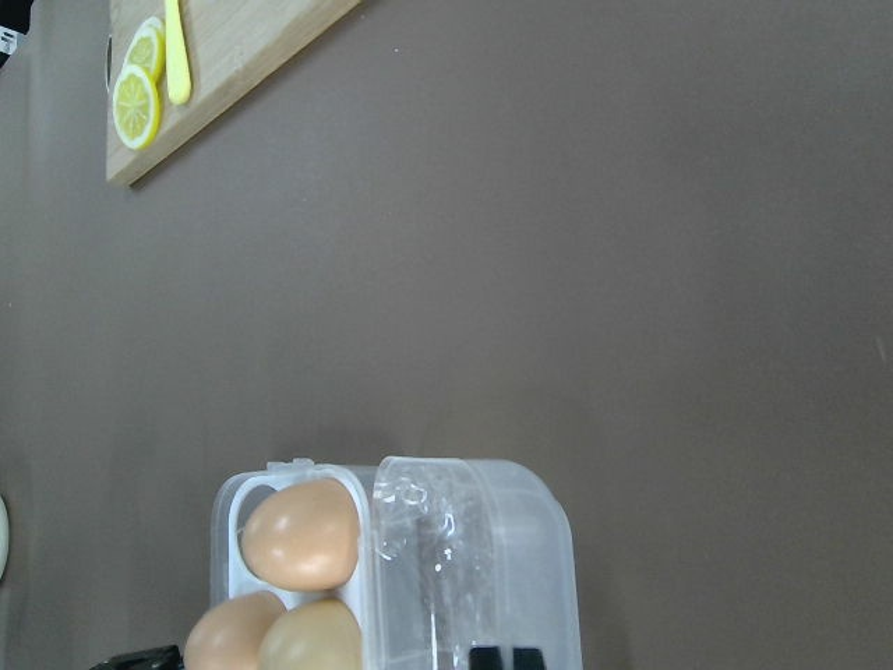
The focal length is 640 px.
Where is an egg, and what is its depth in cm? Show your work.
Location: (302, 533)
Endpoints: (300, 485), (300, 589)
Span in the image = 589 - 485 = 104 px
Actual span ≈ 3.9 cm
Depth = focal length × actual span / span in the image = 640 × 3.9 / 104 = 24.0 cm
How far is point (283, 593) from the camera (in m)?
0.277
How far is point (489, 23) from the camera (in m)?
0.286
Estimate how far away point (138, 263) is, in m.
0.490
